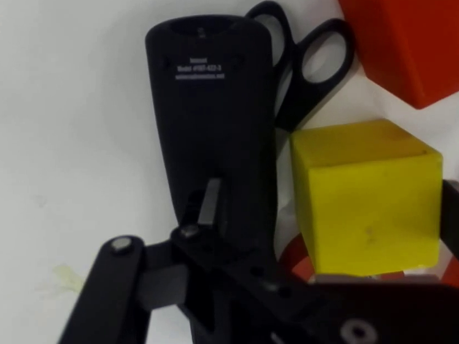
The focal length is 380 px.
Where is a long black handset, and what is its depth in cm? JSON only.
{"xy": [208, 50], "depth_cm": 13.7}
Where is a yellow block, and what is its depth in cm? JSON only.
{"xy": [367, 169], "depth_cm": 13.7}
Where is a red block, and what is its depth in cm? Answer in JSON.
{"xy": [448, 9], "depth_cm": 11.7}
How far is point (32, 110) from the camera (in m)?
0.170
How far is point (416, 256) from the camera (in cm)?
14.9
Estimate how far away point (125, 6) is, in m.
0.156
